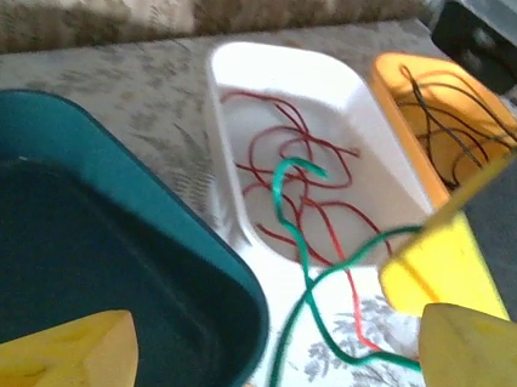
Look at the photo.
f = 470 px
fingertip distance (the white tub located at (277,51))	0.388m
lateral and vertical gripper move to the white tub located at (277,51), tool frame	right: 0.005m, down: 0.035m
